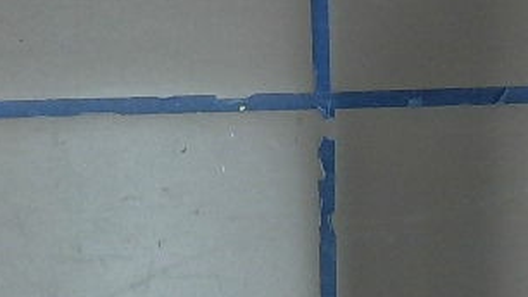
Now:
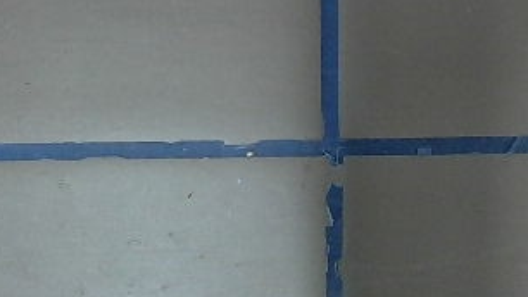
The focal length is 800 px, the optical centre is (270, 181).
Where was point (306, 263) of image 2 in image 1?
[299, 216]
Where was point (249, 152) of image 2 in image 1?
[242, 106]
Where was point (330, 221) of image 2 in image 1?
[323, 175]
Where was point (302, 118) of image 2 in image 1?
[294, 71]
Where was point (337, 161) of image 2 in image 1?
[329, 114]
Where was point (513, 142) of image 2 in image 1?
[502, 93]
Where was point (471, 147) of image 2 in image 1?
[462, 98]
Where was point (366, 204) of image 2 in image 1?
[358, 157]
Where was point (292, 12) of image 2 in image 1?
out of view
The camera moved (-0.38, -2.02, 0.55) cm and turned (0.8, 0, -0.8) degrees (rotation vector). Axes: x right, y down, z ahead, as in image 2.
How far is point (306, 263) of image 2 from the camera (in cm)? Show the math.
Same point in image 1: (299, 216)
Lens distortion: small
Without the rotation = (299, 216) rotated by (-0.8, 0, 0.8) degrees = (298, 228)
Parallax in y = 228 - 263 = -35 px
Pixels from centre = 228 - 181 = 47 px
Depth = (focal length × move down - pixels from centre × move ahead) / parallax = (800 × (-2.02) - 47 × 0.55) / (-35) = (-1616 - 25.85) / (-35) = -1641.85 / (-35) = 46.9 cm
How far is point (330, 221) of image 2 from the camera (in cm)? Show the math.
Same point in image 1: (323, 175)
Lens distortion: small
Without the rotation = (323, 175) rotated by (-0.8, 0, 0.8) degrees = (323, 187)
Parallax in y = 187 - 221 = -34 px
Pixels from centre = 187 - 181 = 6 px
Depth = (focal length × move down - pixels from centre × move ahead) / parallax = (800 × (-2.02) - 6 × 0.55) / (-34) = (-1616 - 3.3) / (-34) = -1619.3 / (-34) = 47.6 cm
